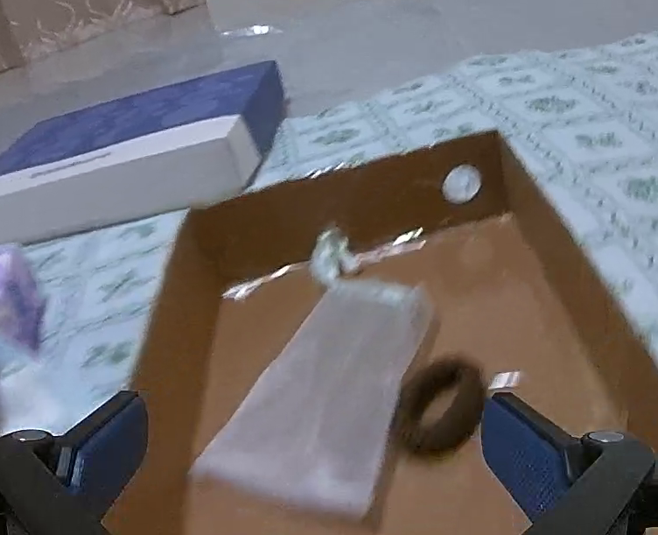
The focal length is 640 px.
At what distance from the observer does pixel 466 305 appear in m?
0.373

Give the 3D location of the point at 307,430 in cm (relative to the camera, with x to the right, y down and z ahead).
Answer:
(-1.0, 7.5, 29.9)

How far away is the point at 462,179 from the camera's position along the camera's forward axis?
426 mm

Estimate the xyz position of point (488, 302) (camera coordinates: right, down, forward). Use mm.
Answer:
(91, 20, 369)

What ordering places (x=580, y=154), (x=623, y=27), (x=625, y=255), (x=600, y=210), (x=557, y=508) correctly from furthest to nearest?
(x=623, y=27) → (x=580, y=154) → (x=600, y=210) → (x=625, y=255) → (x=557, y=508)

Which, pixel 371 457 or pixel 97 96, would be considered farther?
pixel 97 96

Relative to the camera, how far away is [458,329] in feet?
1.170

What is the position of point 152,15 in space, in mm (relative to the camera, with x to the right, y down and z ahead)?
(-570, -815, 1972)

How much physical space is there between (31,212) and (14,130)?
0.579 meters

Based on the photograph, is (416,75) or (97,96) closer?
(416,75)

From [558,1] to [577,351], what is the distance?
765 mm

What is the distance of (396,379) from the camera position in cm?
30.9

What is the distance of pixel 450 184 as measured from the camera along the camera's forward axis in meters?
0.427

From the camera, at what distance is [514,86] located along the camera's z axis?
0.622m

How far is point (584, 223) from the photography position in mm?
405

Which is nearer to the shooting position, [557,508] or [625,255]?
[557,508]

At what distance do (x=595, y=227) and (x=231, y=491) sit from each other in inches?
10.79

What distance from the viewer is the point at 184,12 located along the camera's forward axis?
187.7cm

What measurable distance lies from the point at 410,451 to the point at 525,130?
13.33 inches

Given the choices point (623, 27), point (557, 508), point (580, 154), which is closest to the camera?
point (557, 508)

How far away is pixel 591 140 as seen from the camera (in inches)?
19.63

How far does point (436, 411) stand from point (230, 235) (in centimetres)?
19.5

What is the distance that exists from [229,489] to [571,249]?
19.8cm
